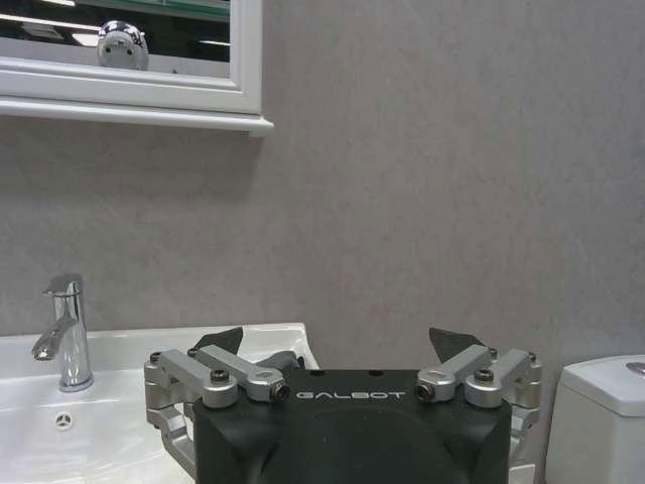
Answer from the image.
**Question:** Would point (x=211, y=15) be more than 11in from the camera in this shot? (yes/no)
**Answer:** Yes

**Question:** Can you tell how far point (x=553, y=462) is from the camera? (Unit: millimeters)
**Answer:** About 998mm

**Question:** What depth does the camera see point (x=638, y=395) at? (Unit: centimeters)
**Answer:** About 85.6cm

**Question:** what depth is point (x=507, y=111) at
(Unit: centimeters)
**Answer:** About 85.0cm

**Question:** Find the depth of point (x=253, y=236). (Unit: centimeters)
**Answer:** About 76.0cm

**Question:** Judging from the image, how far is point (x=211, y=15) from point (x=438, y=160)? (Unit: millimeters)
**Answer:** About 510mm

